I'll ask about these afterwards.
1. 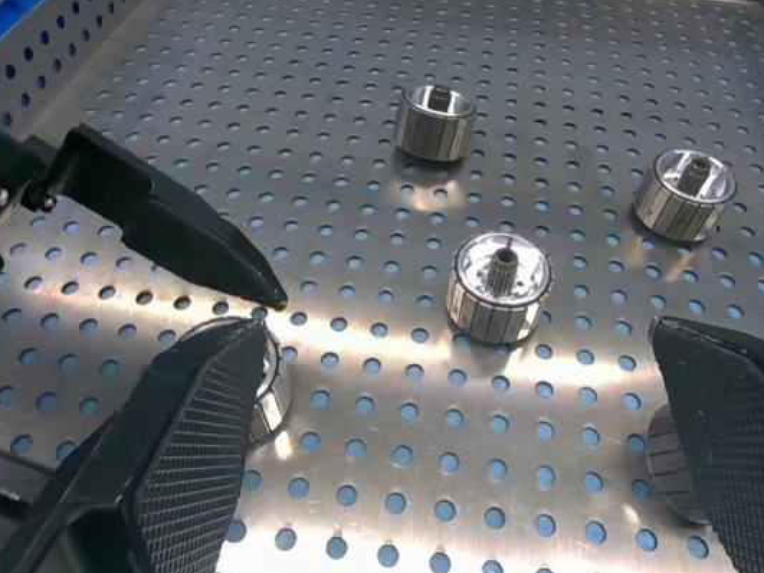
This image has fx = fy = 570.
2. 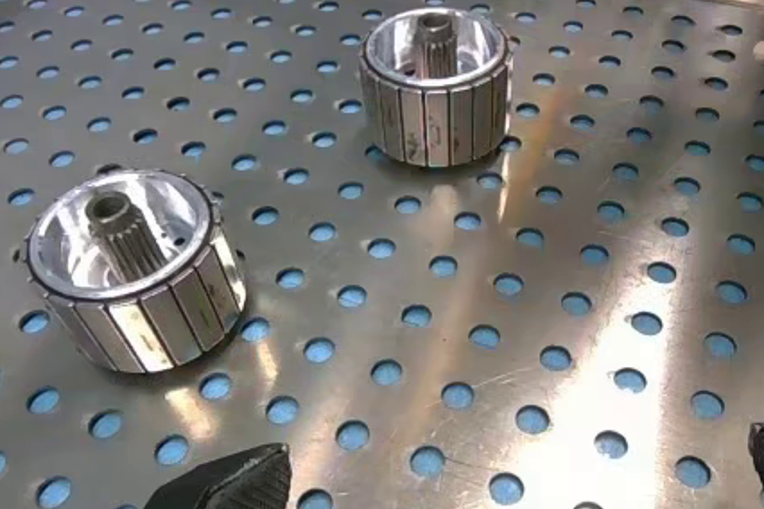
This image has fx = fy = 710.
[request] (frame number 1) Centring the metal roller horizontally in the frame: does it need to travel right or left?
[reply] left
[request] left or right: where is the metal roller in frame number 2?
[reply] left
